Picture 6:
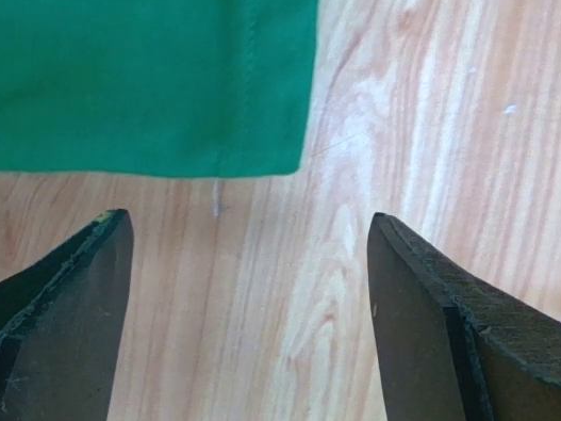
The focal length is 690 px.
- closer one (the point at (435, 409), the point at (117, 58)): The point at (435, 409)
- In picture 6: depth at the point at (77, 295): 10.5 cm
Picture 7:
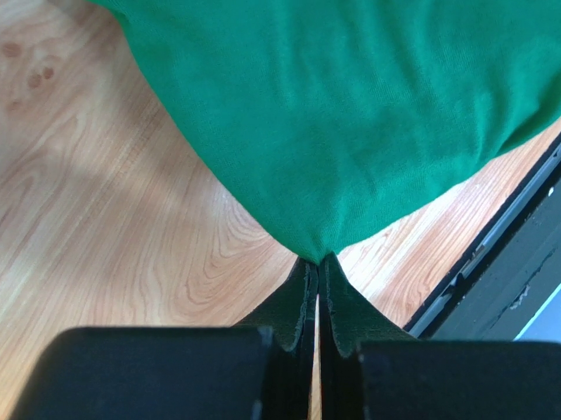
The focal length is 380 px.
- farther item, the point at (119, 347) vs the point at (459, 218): The point at (459, 218)
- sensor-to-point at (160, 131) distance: 16.6 cm
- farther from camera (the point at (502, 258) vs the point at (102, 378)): The point at (502, 258)
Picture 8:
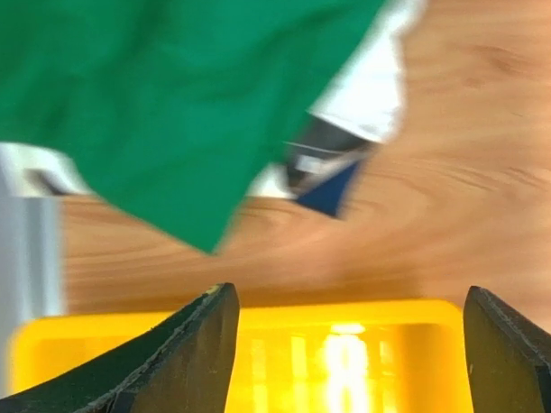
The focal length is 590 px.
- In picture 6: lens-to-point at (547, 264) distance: 21.9 cm
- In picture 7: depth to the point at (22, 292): 17.3 cm
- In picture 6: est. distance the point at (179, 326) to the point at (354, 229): 5.7 cm
